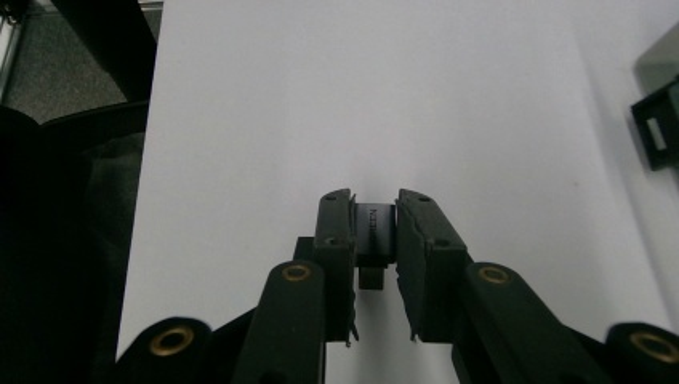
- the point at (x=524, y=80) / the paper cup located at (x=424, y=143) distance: Not in frame
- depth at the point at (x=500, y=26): 15.9 centimetres
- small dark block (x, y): (x=377, y=232)
